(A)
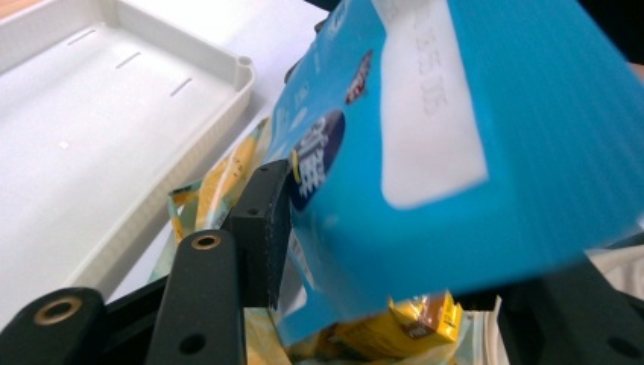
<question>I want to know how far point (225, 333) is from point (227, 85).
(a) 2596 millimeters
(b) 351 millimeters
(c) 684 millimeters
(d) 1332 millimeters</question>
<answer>(b)</answer>
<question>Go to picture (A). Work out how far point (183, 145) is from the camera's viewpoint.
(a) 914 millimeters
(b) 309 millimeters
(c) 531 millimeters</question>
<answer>(b)</answer>
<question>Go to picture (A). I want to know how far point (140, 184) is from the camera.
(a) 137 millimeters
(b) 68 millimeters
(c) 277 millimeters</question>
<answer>(c)</answer>
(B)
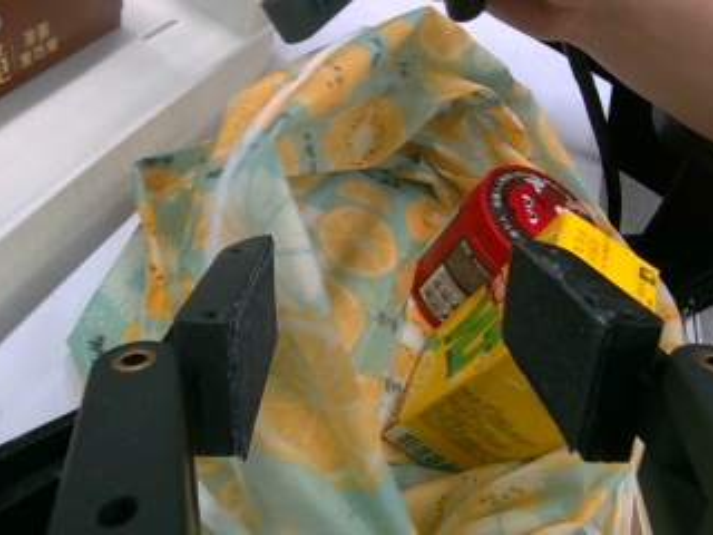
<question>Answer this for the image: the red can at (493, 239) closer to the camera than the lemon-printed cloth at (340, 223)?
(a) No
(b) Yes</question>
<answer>(b)</answer>
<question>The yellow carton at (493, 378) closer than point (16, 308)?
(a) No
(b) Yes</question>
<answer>(b)</answer>
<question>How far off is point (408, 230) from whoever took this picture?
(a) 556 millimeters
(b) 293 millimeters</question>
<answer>(b)</answer>
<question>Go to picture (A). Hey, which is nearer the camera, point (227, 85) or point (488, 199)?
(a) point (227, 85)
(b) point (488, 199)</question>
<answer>(b)</answer>
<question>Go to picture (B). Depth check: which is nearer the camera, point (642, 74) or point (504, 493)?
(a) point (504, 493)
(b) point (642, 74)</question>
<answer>(a)</answer>
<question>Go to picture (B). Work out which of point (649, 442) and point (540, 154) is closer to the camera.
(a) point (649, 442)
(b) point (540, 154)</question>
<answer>(a)</answer>
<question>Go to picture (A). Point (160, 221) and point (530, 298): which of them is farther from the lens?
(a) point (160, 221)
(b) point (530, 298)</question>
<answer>(a)</answer>
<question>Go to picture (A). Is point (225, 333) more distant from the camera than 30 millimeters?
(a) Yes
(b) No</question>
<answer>(a)</answer>
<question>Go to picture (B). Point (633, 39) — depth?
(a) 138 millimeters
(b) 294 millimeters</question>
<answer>(b)</answer>
